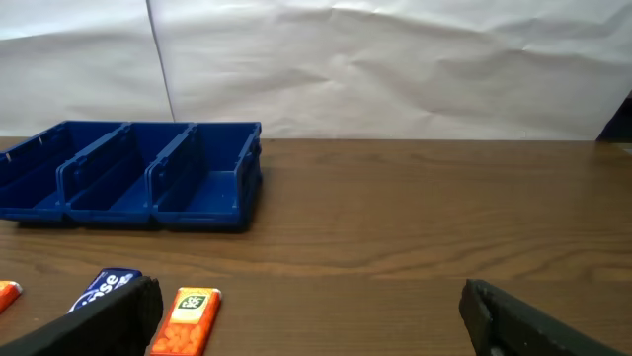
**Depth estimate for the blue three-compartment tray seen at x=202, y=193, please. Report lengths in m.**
around 0.451 meters

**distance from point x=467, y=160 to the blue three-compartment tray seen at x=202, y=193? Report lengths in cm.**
around 42.8 centimeters

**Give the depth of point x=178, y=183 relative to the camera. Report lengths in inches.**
around 15.7 inches

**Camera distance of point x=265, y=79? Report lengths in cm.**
around 55.1 centimeters

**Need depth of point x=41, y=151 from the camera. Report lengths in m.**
around 0.423 meters

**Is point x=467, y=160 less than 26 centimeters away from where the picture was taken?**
nope

